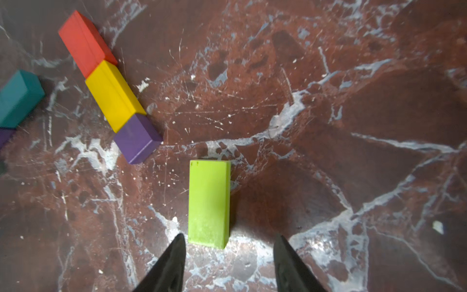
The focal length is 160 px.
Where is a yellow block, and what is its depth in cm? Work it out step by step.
Position in the image: (112, 93)
Edges: (97, 104), (128, 85)
Apparent size = sqrt((128 - 97)**2 + (104 - 85)**2) = 36 px
True size ~ 3.2 cm
Depth = focal length * true size / apparent size = 160 * 3.2 / 36 = 14.2 cm
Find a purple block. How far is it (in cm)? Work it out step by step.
Position in the image: (137, 139)
Edges: (123, 126), (150, 153)
Apparent size = sqrt((150 - 123)**2 + (153 - 126)**2) = 38 px
True size ~ 3.2 cm
Depth = focal length * true size / apparent size = 160 * 3.2 / 38 = 13.5 cm
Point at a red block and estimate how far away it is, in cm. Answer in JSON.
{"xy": [80, 35], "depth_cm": 15.7}
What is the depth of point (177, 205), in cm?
14.7
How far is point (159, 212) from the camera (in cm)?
15.1
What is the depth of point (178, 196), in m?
0.147
